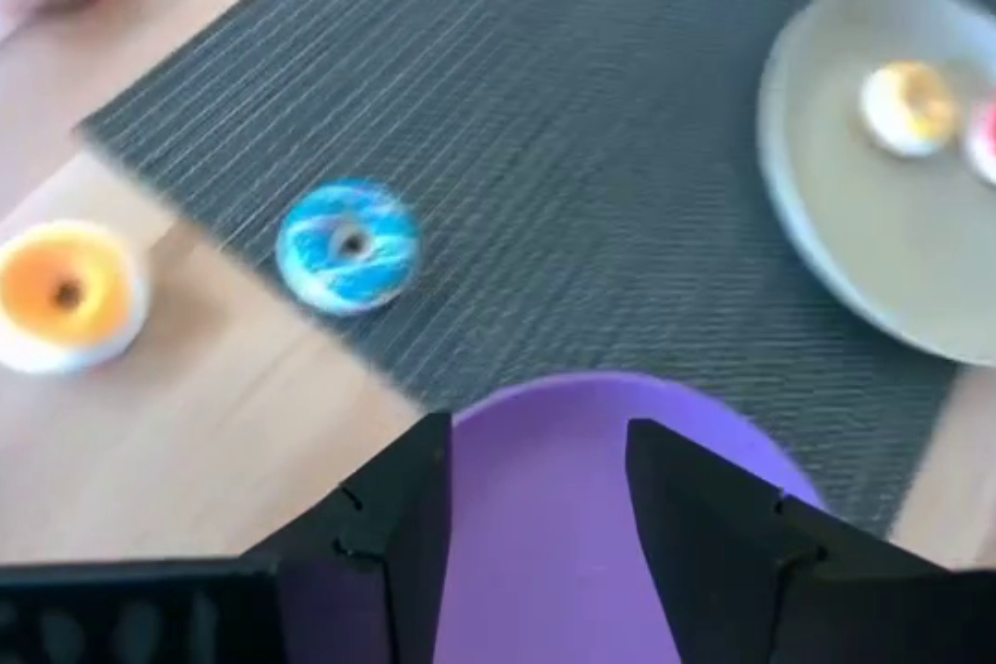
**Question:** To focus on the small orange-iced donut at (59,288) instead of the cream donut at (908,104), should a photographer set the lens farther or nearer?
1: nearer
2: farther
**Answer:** 1

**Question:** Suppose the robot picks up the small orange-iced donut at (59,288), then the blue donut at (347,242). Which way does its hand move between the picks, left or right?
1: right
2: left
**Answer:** 1

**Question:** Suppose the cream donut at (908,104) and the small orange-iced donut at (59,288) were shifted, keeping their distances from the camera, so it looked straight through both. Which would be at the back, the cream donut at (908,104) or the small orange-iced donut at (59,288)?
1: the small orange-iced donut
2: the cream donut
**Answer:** 2

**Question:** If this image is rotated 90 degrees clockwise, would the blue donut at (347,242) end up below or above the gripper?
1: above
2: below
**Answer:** 1

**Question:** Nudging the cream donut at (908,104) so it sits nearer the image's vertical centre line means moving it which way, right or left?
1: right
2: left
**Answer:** 2

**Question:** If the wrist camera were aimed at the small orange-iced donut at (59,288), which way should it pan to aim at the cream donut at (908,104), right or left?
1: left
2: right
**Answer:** 2

